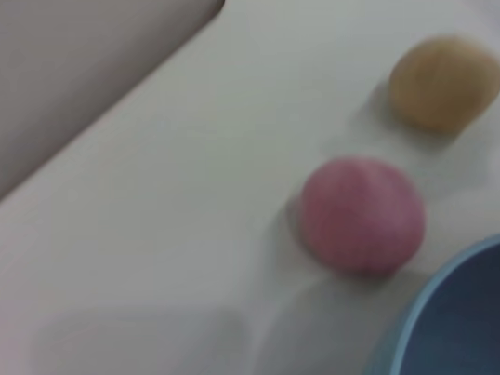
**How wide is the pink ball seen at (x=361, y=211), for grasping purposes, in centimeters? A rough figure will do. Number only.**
6

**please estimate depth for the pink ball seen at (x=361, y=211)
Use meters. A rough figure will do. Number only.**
0.28

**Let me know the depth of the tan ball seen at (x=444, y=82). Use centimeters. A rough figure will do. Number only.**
33

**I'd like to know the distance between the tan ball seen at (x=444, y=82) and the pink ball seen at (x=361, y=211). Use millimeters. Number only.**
108

